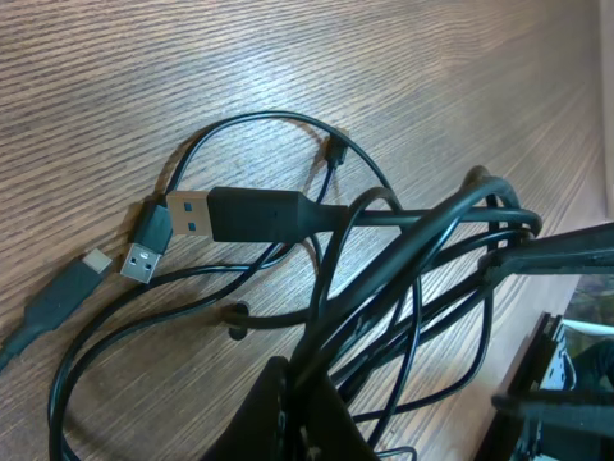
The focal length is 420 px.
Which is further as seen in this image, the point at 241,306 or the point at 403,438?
the point at 403,438

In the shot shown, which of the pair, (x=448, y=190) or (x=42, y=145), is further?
(x=448, y=190)

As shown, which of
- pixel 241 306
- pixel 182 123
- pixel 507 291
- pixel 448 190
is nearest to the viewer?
pixel 182 123

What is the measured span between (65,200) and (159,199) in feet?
0.11

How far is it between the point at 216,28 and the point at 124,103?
5.6cm

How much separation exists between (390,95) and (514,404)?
8.41 inches

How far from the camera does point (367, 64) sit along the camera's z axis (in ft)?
0.83

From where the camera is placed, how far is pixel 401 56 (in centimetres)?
27.8

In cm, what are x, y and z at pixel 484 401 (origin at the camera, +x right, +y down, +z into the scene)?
(17.5, 16.8, 41.0)

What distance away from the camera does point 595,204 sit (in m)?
0.71

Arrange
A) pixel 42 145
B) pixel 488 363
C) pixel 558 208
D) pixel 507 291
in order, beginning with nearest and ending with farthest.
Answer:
1. pixel 42 145
2. pixel 488 363
3. pixel 507 291
4. pixel 558 208

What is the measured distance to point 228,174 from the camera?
186 mm

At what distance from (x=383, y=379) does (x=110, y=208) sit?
21.1 centimetres

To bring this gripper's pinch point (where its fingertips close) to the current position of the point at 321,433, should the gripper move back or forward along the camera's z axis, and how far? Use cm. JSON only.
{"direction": "back", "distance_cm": 3.4}

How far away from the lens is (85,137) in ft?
0.47

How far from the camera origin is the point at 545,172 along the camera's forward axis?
0.50 m

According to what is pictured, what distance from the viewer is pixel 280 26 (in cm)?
20.3

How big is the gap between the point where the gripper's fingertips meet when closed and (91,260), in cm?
8.9

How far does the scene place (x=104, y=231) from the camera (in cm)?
15.0

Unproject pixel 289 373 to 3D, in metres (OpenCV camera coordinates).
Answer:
(-0.004, 0.029, 0.085)

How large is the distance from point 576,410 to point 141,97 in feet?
0.55

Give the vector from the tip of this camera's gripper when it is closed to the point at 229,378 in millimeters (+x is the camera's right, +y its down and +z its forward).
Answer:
(-33, 35, 97)

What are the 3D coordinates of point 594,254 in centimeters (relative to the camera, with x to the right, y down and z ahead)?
(7.4, 0.6, 10.8)

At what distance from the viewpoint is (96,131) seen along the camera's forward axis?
146mm

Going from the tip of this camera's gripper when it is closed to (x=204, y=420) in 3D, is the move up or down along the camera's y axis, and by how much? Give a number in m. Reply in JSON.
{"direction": "down", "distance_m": 0.051}

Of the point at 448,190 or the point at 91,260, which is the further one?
the point at 448,190

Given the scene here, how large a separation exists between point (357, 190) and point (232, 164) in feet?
0.30
